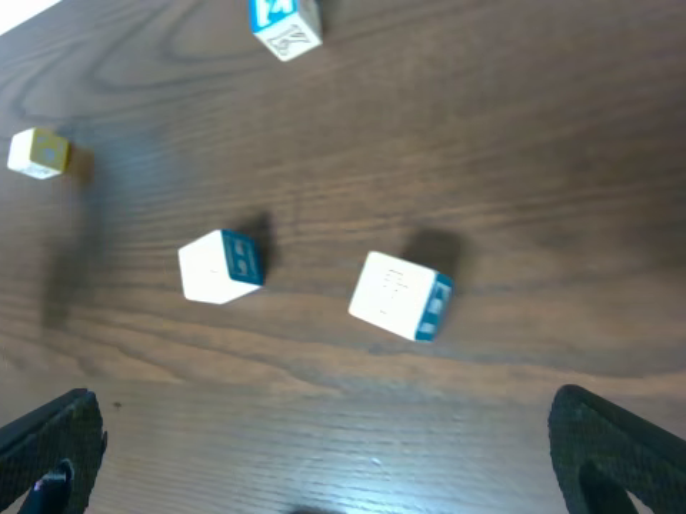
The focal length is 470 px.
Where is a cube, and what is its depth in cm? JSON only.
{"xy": [280, 36], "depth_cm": 26.7}
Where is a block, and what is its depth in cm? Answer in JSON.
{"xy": [400, 299], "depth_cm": 18.9}
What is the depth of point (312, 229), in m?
0.253
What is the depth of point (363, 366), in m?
0.223
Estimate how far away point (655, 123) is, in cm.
18.3
